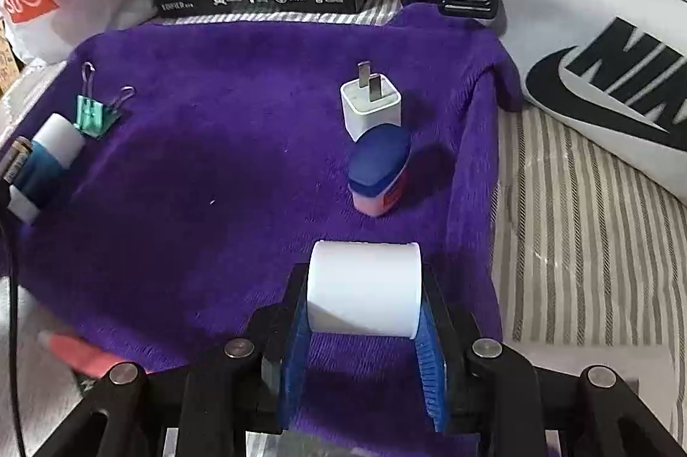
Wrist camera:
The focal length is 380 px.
Is the white roll @ [363, 289] farther from the camera than the towel @ [179, 225], or is it the other way around?
Answer:
That's the towel.
will need to grip the white roll @ [363, 289], how wide is it
Use metres. A rough figure will do.
Answer:
Approximately 0.03 m.
Estimate the distance between the camera and the white charger plug. Use metres. A rough figure will do.
Answer:
Around 0.19 m.
